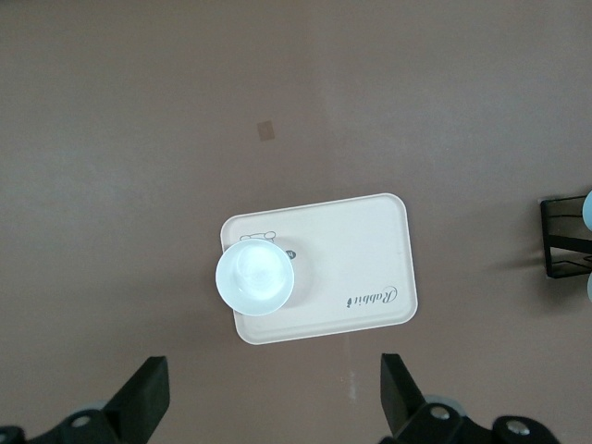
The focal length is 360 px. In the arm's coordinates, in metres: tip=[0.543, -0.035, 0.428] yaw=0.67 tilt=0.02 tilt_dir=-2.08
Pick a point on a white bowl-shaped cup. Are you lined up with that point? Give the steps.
White bowl-shaped cup: at (253, 270)
Spot straight below the gripper: (299, 238)
Error right in the picture: about -0.074 m
Error up in the picture: about -0.050 m
Picture right, in the arm's axes = (cos(yaw), sin(yaw)) = (cos(0.67), sin(0.67)) = (0.784, 0.621)
Picture up, in the arm's axes = (-sin(yaw), cos(yaw)) = (-0.621, 0.784)
Move = error right * picture right + error up * picture up = -0.074 * (0.784, 0.621) + (-0.050) * (-0.621, 0.784) = (-0.027, -0.085) m
New position = tip + move = (0.543, -0.035) + (-0.027, -0.085) = (0.516, -0.120) m
Distance to move = sqrt((-0.027)^2 + (-0.085)^2) = 0.089 m
Lined up (within 0.02 m)? 0.089 >= 0.02, so no
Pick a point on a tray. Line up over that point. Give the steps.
Tray: at (348, 247)
Spot straight below the gripper: (299, 238)
Error right in the picture: about 0.081 m
Error up in the picture: about -0.017 m
Picture right, in the arm's axes = (cos(yaw), sin(yaw)) = (cos(0.67), sin(0.67)) = (0.784, 0.621)
Picture up, in the arm's axes = (-sin(yaw), cos(yaw)) = (-0.621, 0.784)
Move = error right * picture right + error up * picture up = 0.081 * (0.784, 0.621) + (-0.017) * (-0.621, 0.784) = (0.074, 0.037) m
New position = tip + move = (0.543, -0.035) + (0.074, 0.037) = (0.617, 0.002) m
Distance to move = sqrt(0.074^2 + 0.037^2) = 0.083 m
Lined up before moving (within 0.02 m)? 0.083 >= 0.02, so no
